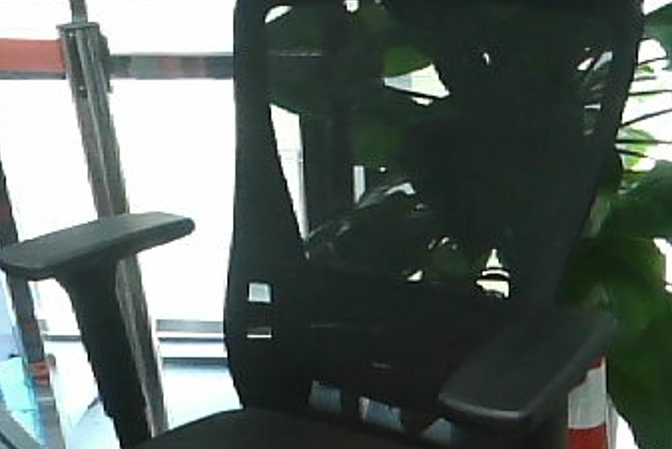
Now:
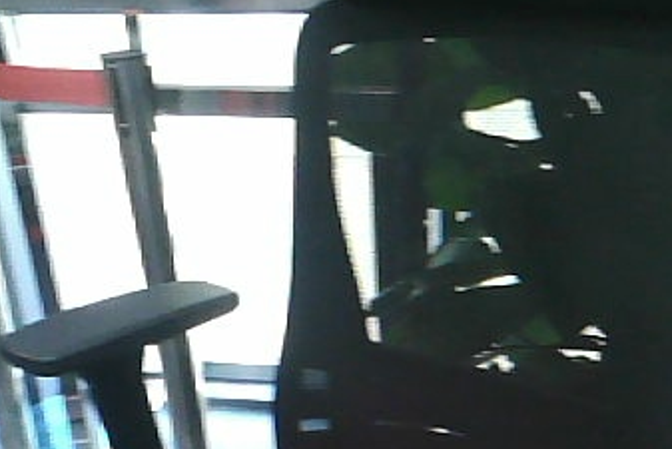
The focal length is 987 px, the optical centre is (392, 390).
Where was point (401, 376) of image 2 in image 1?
[333, 286]
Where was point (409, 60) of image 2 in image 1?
[332, 23]
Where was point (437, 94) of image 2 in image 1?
[358, 53]
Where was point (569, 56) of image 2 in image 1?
[460, 12]
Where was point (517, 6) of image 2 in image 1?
out of view
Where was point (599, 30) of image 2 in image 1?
out of view
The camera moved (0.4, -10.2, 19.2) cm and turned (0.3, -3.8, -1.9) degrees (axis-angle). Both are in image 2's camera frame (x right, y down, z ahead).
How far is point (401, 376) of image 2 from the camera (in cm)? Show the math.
In image 1: (333, 286)
Lens distortion: small
With the camera's turn undone = (333, 286) rotated by (-0.3, 3.8, 1.9) degrees = (402, 291)
Shift in y = 291 − 376 = -85 px
Pixels from centre = 291 − 390 = -99 px
Depth = (focal length × move down − pixels from centre × move ahead) ÷ shift = (987 × (-10.2) − (-99) × 19.2) ÷ (-85) = (-10067.4 − (-1900.8)) ÷ (-85) = -8166.6 ÷ (-85) = 96.1 cm
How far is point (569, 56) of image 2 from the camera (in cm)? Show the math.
In image 1: (460, 12)
Lens distortion: small
With the camera's turn undone = (460, 12) rotated by (-0.3, 3.8, 1.9) degrees = (538, 19)
Shift in y = 19 − 56 = -37 px
Pixels from centre = 19 − 390 = -371 px
Depth = (focal length × move down − pixels from centre × move ahead) ÷ shift = (987 × (-10.2) − (-371) × 19.2) ÷ (-37) = (-10067.4 − (-7123.2)) ÷ (-37) = -2944.2 ÷ (-37) = 79.6 cm
